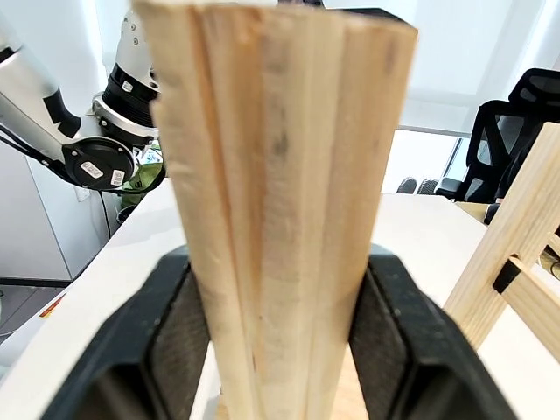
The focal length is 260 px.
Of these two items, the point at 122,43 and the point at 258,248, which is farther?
the point at 122,43

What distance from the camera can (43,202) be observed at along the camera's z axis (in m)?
0.96

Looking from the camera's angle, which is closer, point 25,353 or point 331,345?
point 331,345

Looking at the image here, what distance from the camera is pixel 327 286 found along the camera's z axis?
69 millimetres

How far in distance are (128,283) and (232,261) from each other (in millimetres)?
314

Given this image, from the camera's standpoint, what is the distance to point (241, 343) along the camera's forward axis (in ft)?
0.27

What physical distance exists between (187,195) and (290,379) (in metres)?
0.07

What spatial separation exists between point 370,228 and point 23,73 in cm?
34.0

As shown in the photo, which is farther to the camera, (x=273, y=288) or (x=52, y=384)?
(x=52, y=384)

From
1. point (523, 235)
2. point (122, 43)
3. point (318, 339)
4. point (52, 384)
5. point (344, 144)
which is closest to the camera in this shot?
point (344, 144)

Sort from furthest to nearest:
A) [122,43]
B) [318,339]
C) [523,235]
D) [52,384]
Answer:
[122,43] → [52,384] → [523,235] → [318,339]

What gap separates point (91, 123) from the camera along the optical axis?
0.30 m

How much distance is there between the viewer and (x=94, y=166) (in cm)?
31.0

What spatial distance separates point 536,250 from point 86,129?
416 millimetres

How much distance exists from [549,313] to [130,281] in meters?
0.38

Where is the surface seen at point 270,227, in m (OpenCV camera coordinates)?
(-0.002, 0.000, 0.061)

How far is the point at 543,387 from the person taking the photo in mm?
256

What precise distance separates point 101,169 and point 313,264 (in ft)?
1.11

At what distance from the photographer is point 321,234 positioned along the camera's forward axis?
63mm

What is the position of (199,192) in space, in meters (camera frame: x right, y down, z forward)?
(-0.018, -0.008, 0.060)

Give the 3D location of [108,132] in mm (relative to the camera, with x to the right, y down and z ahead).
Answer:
(-200, -109, 310)

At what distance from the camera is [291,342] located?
7.8 centimetres

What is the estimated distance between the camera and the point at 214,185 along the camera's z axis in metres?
0.06
